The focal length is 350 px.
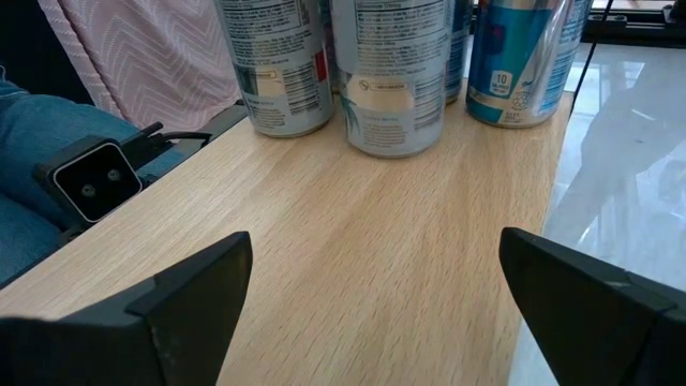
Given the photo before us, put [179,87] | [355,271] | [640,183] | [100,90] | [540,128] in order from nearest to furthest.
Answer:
[355,271] < [540,128] < [640,183] < [100,90] < [179,87]

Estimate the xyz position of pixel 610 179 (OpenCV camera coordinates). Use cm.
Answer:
(17.9, -0.9, 23.2)

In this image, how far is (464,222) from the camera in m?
0.151

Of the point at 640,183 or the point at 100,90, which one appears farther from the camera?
the point at 100,90

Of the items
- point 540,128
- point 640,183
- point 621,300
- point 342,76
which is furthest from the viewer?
point 640,183

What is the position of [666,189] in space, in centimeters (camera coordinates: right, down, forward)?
(20.6, -0.2, 22.0)

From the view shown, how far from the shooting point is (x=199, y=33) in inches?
72.92

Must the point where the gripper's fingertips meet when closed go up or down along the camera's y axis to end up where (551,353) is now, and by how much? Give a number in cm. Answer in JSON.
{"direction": "down", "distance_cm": 2.1}

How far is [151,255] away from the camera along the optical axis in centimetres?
15.0

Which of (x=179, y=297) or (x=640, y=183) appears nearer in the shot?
(x=179, y=297)

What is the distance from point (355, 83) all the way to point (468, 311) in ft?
0.360

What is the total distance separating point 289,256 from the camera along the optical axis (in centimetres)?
14.6

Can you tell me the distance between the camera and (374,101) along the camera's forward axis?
16.5 cm

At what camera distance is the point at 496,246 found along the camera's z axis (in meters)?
0.140

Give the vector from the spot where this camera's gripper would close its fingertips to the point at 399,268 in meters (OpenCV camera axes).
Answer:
(0.012, 0.011, 0.027)

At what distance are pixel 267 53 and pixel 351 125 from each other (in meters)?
0.056

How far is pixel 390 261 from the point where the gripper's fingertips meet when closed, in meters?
0.033

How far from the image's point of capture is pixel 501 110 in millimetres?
186

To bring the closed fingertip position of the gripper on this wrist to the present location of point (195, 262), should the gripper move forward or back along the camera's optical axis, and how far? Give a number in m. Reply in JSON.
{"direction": "back", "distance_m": 0.028}

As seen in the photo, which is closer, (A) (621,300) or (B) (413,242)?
(A) (621,300)

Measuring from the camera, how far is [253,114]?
0.208 meters

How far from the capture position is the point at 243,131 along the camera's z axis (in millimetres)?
228

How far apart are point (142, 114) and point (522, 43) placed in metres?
1.751

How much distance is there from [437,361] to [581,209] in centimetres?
16.3

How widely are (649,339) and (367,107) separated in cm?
13.5

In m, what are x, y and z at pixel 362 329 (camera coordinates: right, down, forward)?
(0.007, 0.046, 0.119)

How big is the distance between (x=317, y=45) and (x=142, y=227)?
0.125 meters
